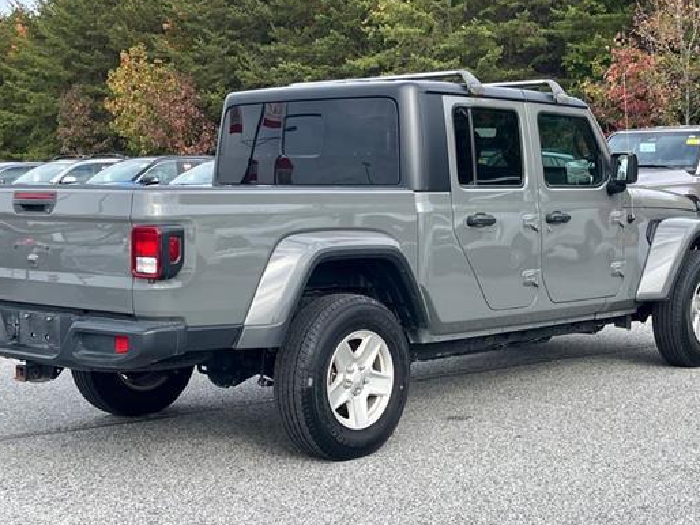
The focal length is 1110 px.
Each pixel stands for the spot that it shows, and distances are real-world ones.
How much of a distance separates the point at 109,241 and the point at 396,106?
1912 millimetres

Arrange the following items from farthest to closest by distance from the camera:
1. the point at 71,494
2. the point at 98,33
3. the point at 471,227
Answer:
1. the point at 98,33
2. the point at 471,227
3. the point at 71,494

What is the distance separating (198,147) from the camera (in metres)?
47.6

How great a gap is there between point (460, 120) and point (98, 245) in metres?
2.30

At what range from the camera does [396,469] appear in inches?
219

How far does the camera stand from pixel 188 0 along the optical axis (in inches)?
1940

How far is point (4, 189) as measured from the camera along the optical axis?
570cm

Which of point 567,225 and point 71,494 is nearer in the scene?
point 71,494

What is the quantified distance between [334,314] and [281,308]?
1.07 ft

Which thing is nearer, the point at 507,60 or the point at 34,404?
the point at 34,404

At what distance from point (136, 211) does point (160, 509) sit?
135cm

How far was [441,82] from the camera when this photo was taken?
642 centimetres

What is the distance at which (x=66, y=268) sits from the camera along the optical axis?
5.35 metres

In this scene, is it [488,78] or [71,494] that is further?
[488,78]

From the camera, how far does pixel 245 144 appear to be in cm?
702

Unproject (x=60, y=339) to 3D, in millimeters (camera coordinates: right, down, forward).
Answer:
(-1384, 368, 5294)

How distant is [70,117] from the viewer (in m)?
54.0

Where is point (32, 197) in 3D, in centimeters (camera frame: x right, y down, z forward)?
(-158, -32, 550)

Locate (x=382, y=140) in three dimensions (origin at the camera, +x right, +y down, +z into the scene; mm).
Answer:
(181, -691, 6307)

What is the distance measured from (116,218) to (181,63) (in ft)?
143

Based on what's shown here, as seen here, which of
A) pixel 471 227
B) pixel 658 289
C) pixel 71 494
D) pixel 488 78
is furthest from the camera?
pixel 488 78

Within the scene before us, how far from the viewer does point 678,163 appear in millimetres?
14237

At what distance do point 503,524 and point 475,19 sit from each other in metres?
32.3
